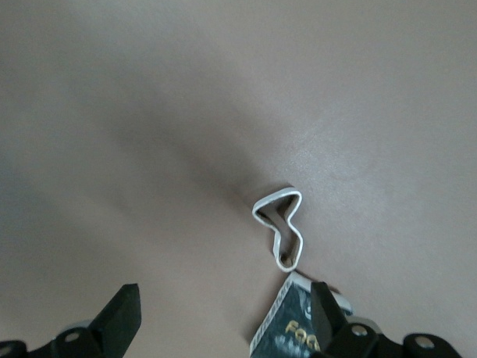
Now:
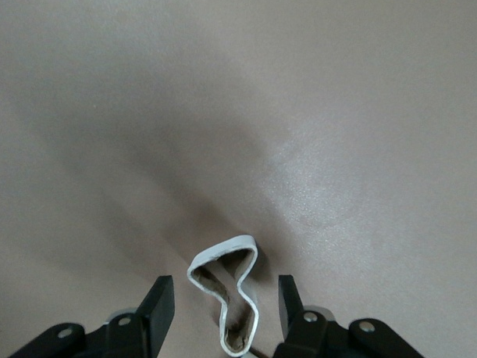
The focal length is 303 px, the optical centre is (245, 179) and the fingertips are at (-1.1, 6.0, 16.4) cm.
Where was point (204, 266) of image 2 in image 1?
[263, 208]
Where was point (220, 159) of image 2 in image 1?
[267, 135]
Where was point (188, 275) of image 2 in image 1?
[253, 213]
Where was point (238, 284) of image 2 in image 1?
[288, 220]
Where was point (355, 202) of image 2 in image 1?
[372, 161]
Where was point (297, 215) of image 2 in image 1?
[329, 171]
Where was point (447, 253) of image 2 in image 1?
[443, 198]
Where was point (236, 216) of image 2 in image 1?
[284, 173]
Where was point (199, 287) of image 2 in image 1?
[261, 221]
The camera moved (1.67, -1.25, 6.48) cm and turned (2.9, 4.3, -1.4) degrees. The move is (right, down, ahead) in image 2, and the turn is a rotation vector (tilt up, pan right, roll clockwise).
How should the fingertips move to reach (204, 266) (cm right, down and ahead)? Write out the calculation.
Match in image 1: (263, 208)
Lens distortion: small
With the camera's turn undone = (263, 208) rotated by (-2.9, -4.3, 1.4) degrees = (239, 224)
Shift in y = 224 - 266 = -42 px
Pixels from centre = 224 - 179 = 45 px
Depth = (focal length * move down - pixels from centre * move ahead) / shift = (303 * (-1.25) - 45 * 6.48) / (-42) = (-378.75 - 291.6) / (-42) = -670.35 / (-42) = 16.0 cm
Right of the camera = (x - centre x) * depth / focal length = (204 - 245) * 16.0 / 303 = -2.2 cm
Down from the camera = (y - centre y) * depth / focal length = (266 - 179) * 16.0 / 303 = 4.6 cm
From the fingertips = (right, down, depth) - fingertips = (-2.2, 4.6, 16.0) - (-1.1, 6.0, 16.4) = (-1.1, -1.4, -0.4) cm
Would the fingertips close on that exact spot? maybe
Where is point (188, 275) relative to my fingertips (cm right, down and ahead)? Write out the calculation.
Match in image 1: (253, 213)
Lens distortion: small
With the camera's turn undone = (253, 213) rotated by (-2.9, -4.3, 1.4) degrees = (229, 229)
Shift in y = 229 - 275 = -46 px
Pixels from centre = 229 - 179 = 50 px
Depth = (focal length * move down - pixels from centre * move ahead) / shift = (303 * (-1.25) - 50 * 6.48) / (-46) = (-378.75 - 324) / (-46) = -702.75 / (-46) = 15.3 cm
Right of the camera = (x - centre x) * depth / focal length = (188 - 245) * 15.3 / 303 = -2.9 cm
Down from the camera = (y - centre y) * depth / focal length = (275 - 179) * 15.3 / 303 = 4.8 cm
From the fingertips = (right, down, depth) - fingertips = (-2.9, 4.8, 15.3) - (-1.1, 6.0, 16.4) = (-1.8, -1.2, -1.1) cm
Would the fingertips close on that exact spot? maybe
